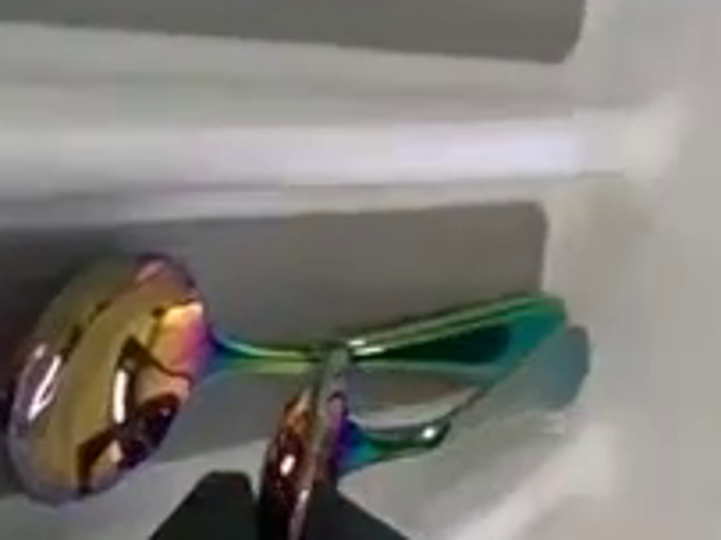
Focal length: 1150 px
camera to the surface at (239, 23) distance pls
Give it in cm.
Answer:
16.3 centimeters
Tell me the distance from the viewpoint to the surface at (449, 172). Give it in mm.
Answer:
201 millimeters
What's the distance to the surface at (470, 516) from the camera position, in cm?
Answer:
22.4 centimeters
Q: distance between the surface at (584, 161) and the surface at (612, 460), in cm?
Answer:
5.9 centimeters
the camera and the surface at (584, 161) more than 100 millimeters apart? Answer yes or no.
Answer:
Yes
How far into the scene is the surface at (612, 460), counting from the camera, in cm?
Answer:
23.7 centimeters
